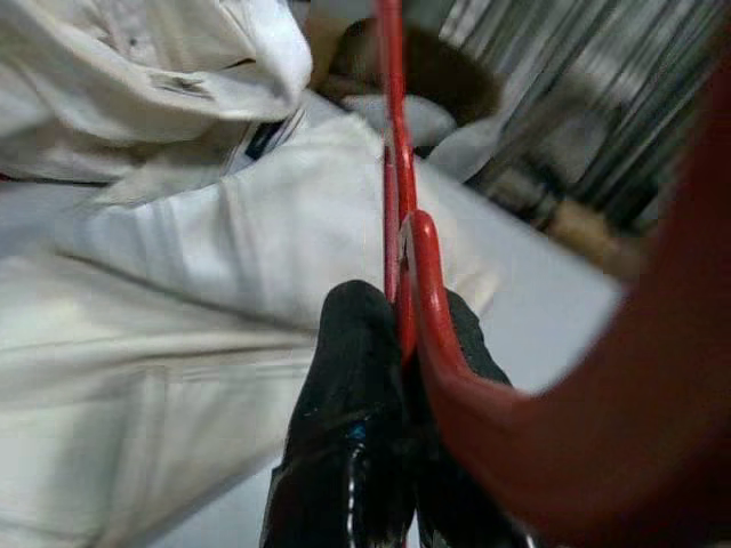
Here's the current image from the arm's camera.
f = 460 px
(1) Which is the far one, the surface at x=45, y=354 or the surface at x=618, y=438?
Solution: the surface at x=45, y=354
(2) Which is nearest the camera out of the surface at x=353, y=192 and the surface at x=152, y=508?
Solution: the surface at x=152, y=508
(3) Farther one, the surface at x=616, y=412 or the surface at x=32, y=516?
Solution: the surface at x=32, y=516
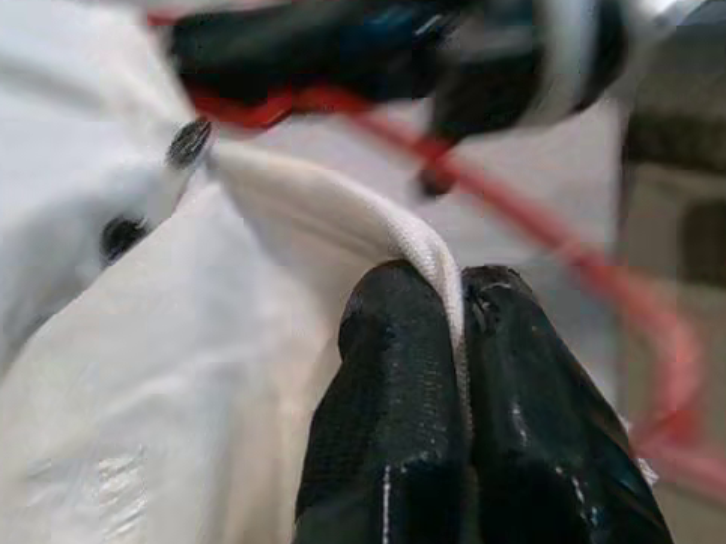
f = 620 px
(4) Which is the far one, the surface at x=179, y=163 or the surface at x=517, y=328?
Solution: the surface at x=179, y=163
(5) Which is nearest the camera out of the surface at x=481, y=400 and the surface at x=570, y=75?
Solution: the surface at x=481, y=400
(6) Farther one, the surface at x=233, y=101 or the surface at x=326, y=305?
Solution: the surface at x=233, y=101
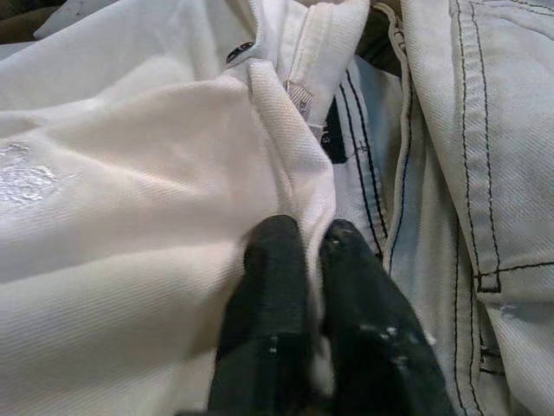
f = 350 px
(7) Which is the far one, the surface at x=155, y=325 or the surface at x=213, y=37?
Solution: the surface at x=213, y=37
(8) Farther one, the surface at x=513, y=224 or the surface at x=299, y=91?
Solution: the surface at x=299, y=91
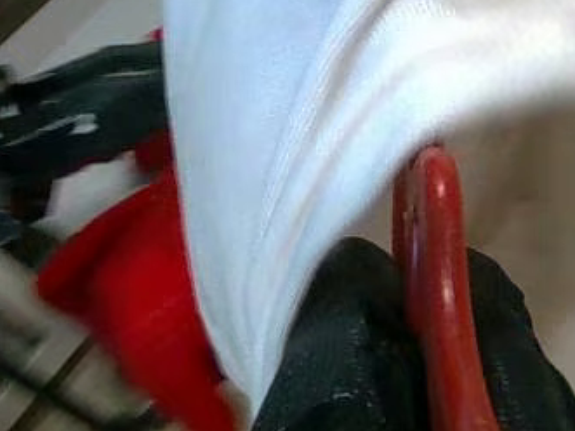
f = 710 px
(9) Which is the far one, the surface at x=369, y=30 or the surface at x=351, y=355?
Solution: the surface at x=369, y=30
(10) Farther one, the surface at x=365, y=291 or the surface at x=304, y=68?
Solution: the surface at x=304, y=68
